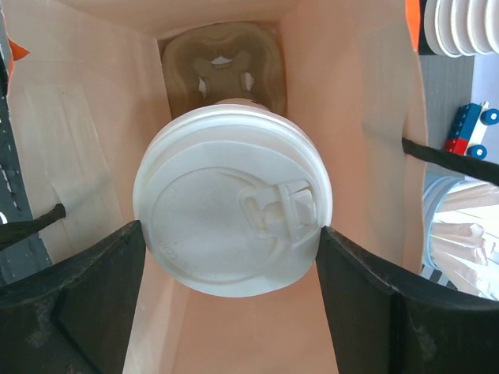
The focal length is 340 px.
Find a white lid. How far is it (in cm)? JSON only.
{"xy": [233, 192], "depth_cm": 13.1}
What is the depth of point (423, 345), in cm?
6.3
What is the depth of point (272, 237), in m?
0.139
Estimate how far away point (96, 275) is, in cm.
9.5
